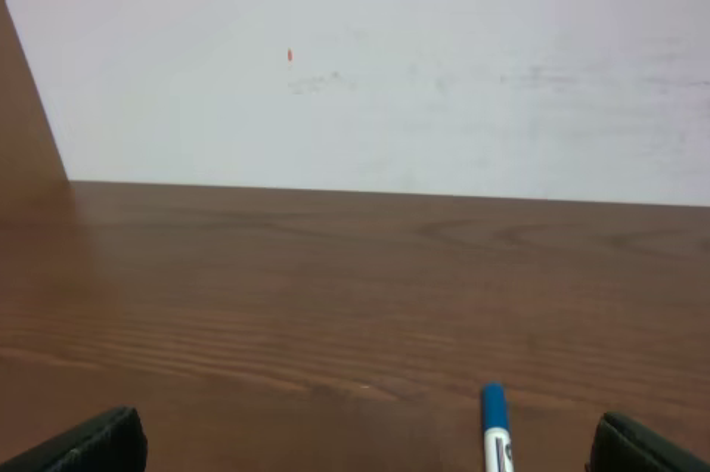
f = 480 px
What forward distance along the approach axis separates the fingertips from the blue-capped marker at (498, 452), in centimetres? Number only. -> 12.2
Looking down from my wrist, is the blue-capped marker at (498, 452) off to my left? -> no
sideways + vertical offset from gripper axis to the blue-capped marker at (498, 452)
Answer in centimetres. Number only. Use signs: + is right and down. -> (7.6, 13.7)
